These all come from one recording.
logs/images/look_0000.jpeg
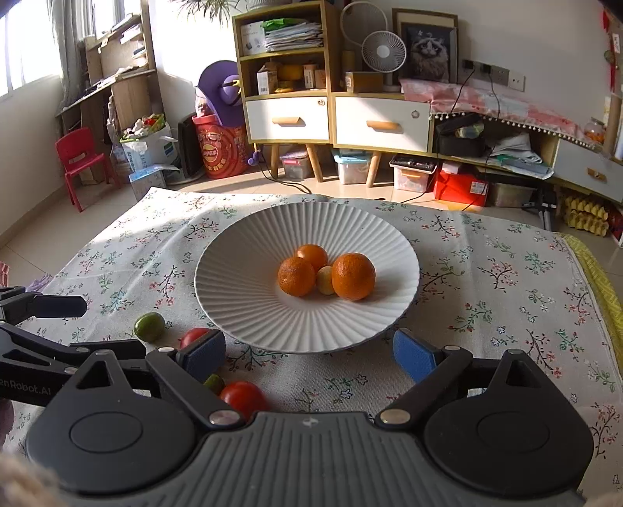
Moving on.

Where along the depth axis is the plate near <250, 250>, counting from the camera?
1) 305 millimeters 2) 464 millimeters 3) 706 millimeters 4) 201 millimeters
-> 1
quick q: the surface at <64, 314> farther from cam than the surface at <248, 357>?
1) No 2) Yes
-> 1
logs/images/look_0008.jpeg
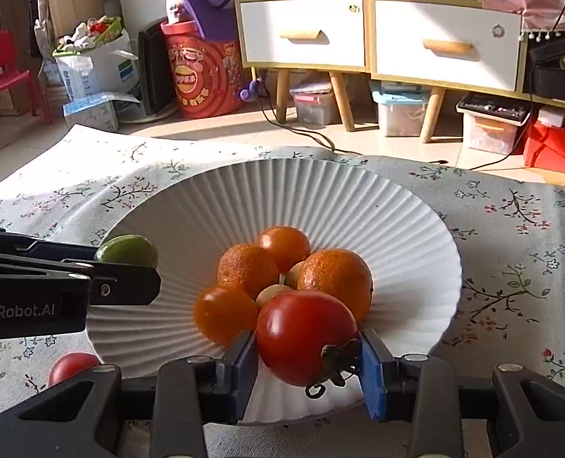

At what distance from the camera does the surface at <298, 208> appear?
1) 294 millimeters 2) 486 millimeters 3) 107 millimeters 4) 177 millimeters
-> 1
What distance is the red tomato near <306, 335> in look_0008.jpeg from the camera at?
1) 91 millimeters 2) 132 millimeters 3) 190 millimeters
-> 2
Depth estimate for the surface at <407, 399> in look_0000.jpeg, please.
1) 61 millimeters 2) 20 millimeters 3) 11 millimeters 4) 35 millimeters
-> 1
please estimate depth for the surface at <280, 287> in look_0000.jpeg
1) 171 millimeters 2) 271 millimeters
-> 2
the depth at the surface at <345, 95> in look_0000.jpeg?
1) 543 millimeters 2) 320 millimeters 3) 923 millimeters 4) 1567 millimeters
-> 3
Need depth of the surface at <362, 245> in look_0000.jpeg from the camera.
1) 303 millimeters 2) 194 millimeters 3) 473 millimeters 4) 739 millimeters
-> 1
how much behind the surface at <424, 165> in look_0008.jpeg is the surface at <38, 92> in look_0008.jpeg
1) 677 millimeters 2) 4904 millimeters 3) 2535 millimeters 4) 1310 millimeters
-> 4
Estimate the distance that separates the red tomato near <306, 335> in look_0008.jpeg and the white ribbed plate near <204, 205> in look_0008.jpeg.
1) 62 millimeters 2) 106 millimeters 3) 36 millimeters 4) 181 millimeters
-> 4
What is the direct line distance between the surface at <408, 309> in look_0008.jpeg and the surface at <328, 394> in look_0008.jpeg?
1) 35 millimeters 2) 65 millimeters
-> 2
